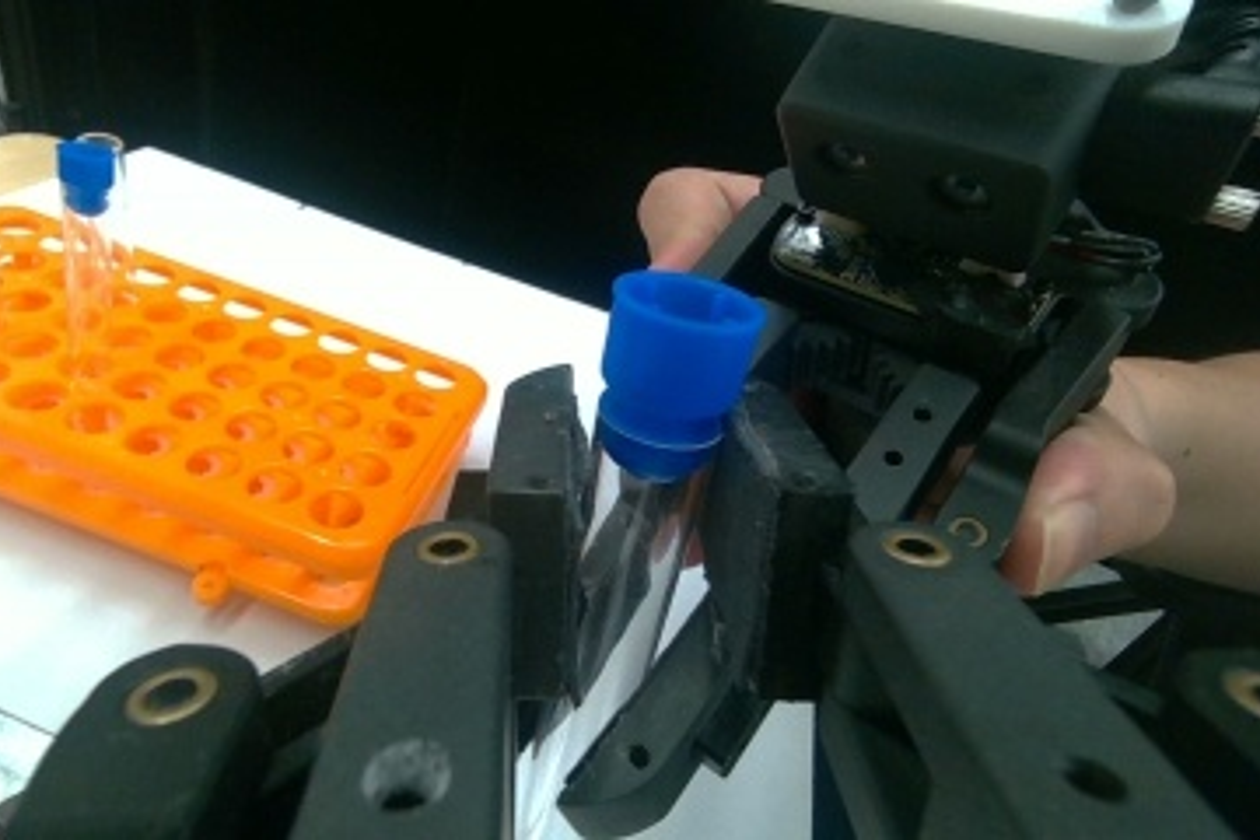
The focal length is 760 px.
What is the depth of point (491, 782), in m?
0.047
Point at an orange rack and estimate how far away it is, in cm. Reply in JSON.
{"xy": [250, 446], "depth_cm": 26.4}
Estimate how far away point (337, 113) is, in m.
1.153
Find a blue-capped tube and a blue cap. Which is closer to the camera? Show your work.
Blue-capped tube: pixel (89, 155), depth ≈ 24.0 cm
Blue cap: pixel (698, 390), depth ≈ 8.5 cm
Depths: 8.5 < 24.0
Answer: blue cap
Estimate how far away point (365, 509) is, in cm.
25.4
